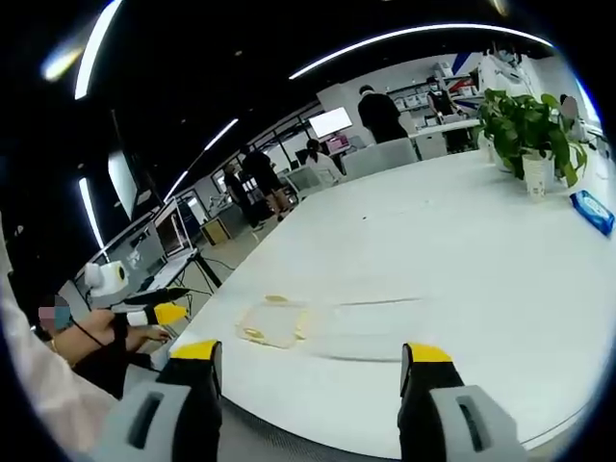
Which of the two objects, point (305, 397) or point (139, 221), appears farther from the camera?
point (139, 221)

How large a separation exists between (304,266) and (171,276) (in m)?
0.52

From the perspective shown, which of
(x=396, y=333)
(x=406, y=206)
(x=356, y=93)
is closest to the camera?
(x=396, y=333)

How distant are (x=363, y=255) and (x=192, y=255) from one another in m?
0.64

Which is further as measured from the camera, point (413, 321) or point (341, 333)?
point (341, 333)

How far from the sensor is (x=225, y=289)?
654mm

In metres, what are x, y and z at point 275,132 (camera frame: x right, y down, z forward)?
(-0.959, -3.202, 5.016)

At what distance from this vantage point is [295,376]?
0.860 feet

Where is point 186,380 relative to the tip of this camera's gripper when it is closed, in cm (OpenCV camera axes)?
(-6.4, 0.2, -6.8)

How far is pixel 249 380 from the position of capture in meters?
0.28

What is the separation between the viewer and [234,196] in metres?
4.22

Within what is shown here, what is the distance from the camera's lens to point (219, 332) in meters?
0.44

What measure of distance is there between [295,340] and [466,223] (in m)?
0.44

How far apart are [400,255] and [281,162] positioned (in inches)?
214.73

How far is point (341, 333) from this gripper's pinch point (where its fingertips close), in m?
0.20

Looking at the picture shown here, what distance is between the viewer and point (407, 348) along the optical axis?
0.302 feet

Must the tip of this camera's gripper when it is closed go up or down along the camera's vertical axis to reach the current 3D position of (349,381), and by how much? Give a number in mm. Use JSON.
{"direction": "down", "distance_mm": 125}

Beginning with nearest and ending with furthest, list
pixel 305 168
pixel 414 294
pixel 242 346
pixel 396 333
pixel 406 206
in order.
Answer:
pixel 396 333 < pixel 414 294 < pixel 242 346 < pixel 406 206 < pixel 305 168

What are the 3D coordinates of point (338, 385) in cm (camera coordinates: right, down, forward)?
(3.8, 18.7, 22.3)

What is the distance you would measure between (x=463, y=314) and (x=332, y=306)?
232 millimetres

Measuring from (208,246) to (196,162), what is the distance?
2423mm

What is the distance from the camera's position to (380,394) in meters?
0.19

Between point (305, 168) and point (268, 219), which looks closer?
point (305, 168)

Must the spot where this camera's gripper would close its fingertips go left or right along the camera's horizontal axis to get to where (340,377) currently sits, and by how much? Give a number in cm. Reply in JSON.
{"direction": "right", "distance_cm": 3.0}

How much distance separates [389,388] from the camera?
188 millimetres

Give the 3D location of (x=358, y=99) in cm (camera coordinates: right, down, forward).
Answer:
(115.7, -347.7, 379.4)

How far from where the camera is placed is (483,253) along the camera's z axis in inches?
10.63
